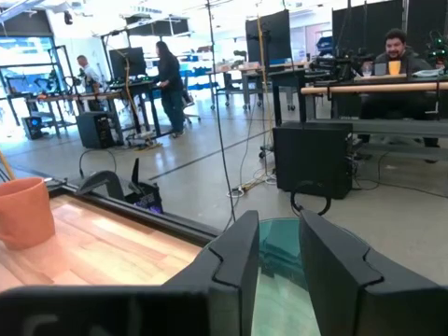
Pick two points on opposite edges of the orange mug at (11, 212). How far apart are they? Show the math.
Physical span ≈ 11.2 cm
Edge pixels: (6, 182), (18, 248)
Apparent span = sqrt((18 - 6)^2 + (248 - 182)^2) = 67 px
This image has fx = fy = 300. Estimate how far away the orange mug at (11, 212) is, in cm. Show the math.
Distance = focal length * physical span / apparent span = 300 * 11.2 / 67 = 50.1 cm
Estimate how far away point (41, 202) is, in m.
0.496
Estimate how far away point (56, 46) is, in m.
5.100
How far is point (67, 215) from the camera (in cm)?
60.1
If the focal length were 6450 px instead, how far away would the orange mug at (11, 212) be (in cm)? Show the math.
Distance = focal length * physical span / apparent span = 6450 * 11.2 / 67 = 1078.2 cm
